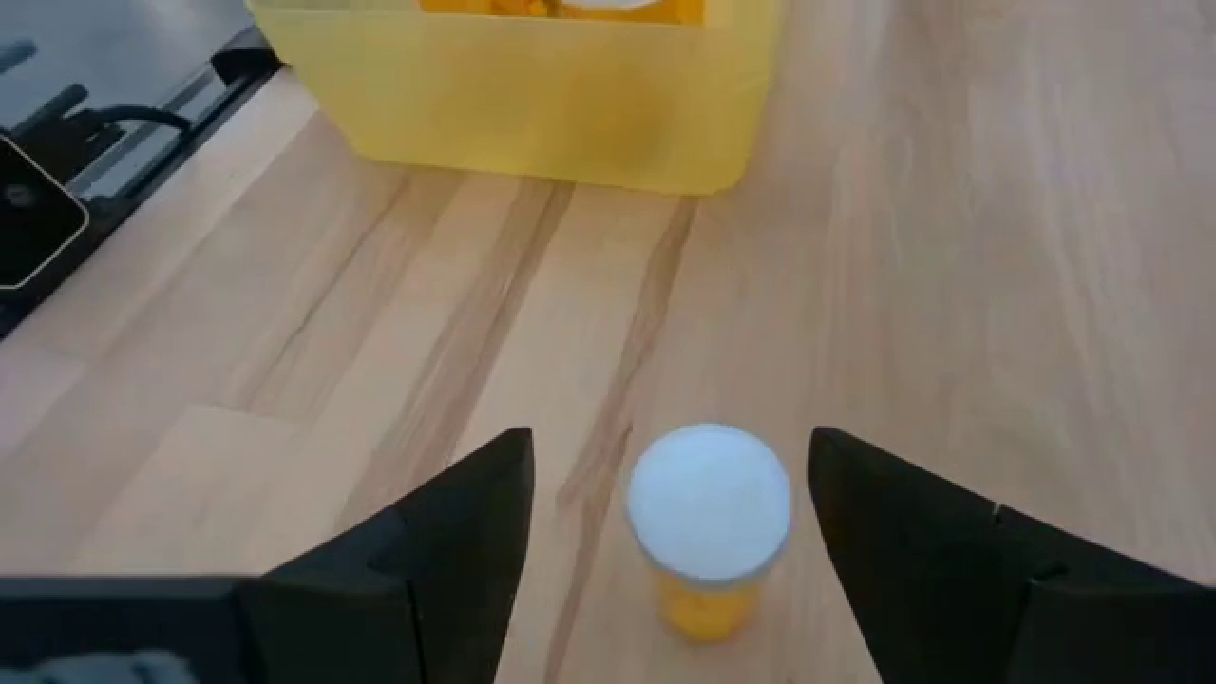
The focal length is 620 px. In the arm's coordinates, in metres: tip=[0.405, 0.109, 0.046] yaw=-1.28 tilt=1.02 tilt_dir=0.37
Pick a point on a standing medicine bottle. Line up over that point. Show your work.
Standing medicine bottle: at (707, 517)
Spot straight below the gripper: (670, 449)
Offset right in the picture ≈ 0.006 m
Offset up in the picture ≈ -0.016 m
Picture right, in the arm's axes = (cos(yaw), sin(yaw)) = (cos(-1.28), sin(-1.28)) = (0.287, -0.958)
Picture up, in the arm's axes = (-sin(yaw), cos(yaw)) = (0.958, 0.287)
Move = offset right × picture right + offset up × picture up = 0.006 × (0.287, -0.958) + (-0.016) × (0.958, 0.287) = (-0.014, -0.010) m
Goal = tip + move = (0.405, 0.109) + (-0.014, -0.010) = (0.391, 0.099) m
Distance to move = √((-0.014)² + (-0.010)²) = 0.017 m
Lined up before moving (within 0.02 m)? 0.017 < 0.02, so yes
